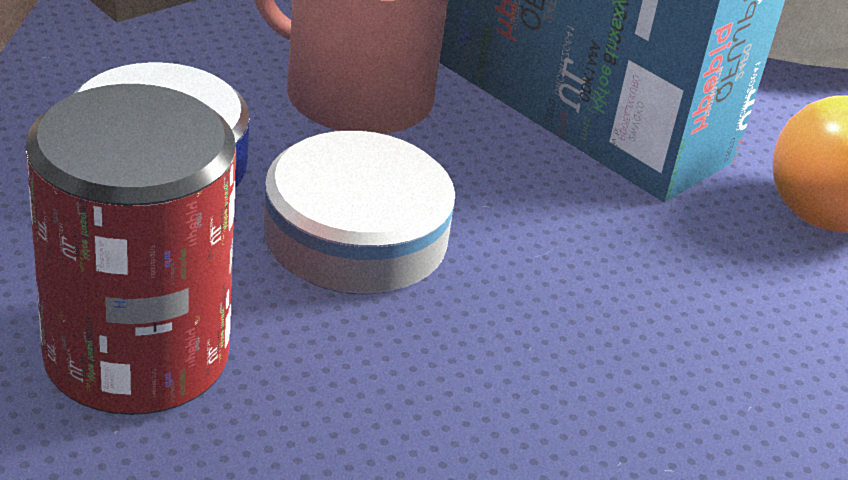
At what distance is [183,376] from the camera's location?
529 millimetres

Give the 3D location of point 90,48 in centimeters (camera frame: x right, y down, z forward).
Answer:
(-18.0, -10.3, 74.3)

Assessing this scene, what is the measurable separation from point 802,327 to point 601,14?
17.9 centimetres

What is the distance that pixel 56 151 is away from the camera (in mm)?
480

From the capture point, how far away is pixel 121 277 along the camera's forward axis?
0.488m

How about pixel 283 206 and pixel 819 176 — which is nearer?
pixel 283 206

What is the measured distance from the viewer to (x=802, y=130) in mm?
661

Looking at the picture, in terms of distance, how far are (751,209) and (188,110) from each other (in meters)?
0.314

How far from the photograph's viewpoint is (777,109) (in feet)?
2.538

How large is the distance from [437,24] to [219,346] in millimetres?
230

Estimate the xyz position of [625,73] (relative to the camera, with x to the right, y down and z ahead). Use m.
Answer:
(0.099, -0.082, 0.675)

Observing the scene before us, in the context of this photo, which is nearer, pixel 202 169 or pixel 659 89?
pixel 202 169

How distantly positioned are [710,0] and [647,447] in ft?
0.680

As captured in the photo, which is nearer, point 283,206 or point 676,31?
point 283,206

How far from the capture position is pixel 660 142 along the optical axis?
2.216 ft

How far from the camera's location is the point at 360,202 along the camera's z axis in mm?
603

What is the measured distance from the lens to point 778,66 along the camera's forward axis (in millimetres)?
813
